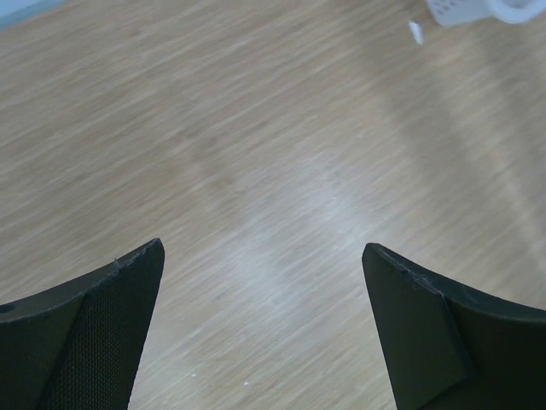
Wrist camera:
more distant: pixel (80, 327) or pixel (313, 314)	pixel (313, 314)
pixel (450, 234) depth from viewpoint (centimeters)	43.4
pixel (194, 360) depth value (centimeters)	36.2
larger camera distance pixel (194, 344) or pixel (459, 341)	pixel (194, 344)
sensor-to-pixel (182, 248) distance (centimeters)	35.4
